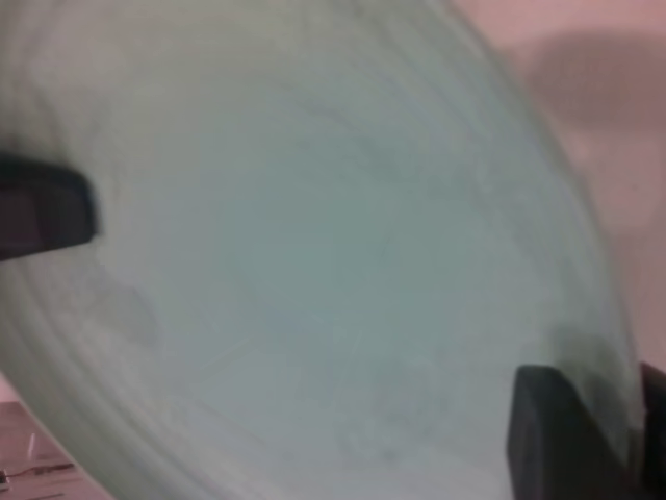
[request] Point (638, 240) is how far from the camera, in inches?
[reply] Approximately 7.7in
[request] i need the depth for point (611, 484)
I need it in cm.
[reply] Approximately 8.5cm
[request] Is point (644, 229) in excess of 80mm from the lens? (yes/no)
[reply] Yes
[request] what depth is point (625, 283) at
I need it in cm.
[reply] Approximately 19.7cm
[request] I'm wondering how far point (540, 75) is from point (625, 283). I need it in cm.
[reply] Approximately 7.8cm
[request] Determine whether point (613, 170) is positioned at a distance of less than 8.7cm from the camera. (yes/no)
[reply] No
